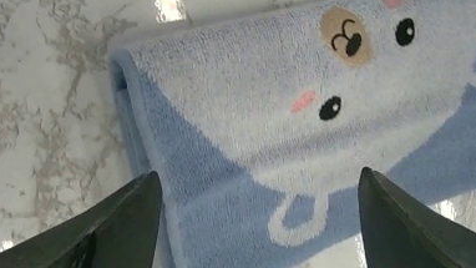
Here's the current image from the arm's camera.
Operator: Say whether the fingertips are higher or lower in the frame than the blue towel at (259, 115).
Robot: lower
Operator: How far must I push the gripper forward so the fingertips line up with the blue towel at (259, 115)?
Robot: 6.2 centimetres
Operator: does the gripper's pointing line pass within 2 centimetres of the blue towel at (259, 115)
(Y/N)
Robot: N
